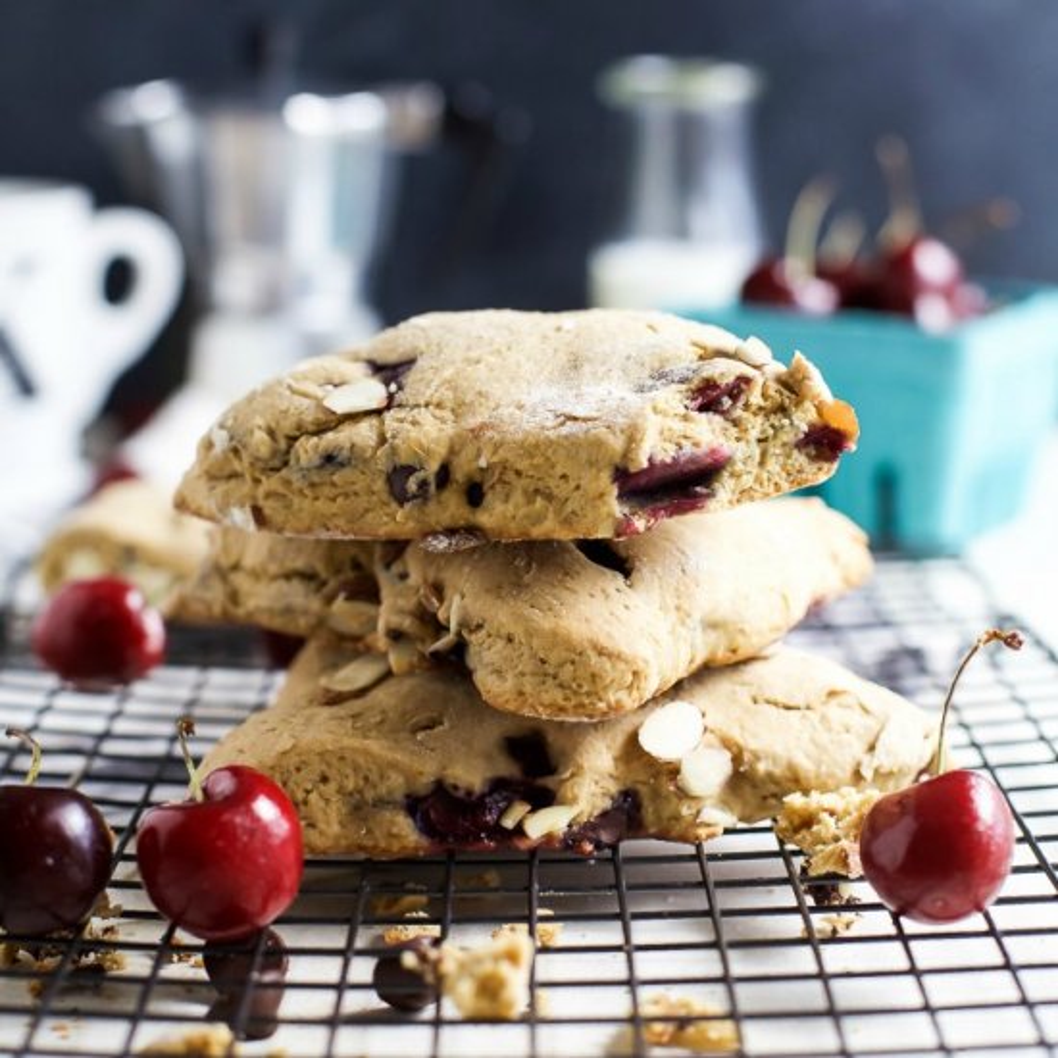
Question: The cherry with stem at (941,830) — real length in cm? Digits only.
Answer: 4.4

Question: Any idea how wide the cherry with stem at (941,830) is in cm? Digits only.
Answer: 2.1

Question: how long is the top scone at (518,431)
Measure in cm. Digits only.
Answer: 10.0

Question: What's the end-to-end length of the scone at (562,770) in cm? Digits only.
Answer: 11.4

